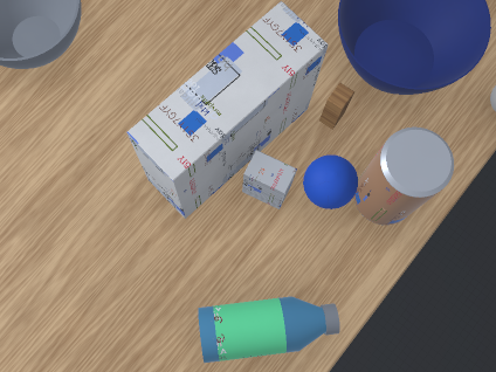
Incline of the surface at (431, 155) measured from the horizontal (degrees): 0
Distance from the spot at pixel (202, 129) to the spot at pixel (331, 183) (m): 0.15
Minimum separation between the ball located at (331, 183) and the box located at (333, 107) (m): 0.04
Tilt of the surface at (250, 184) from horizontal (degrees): 90
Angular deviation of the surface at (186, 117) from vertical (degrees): 90
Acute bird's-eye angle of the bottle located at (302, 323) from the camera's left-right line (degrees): 7
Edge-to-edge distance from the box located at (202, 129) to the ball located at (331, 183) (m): 0.05
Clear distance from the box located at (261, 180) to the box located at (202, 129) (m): 0.01
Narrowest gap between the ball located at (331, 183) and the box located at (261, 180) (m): 0.01
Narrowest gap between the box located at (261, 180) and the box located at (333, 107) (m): 0.08
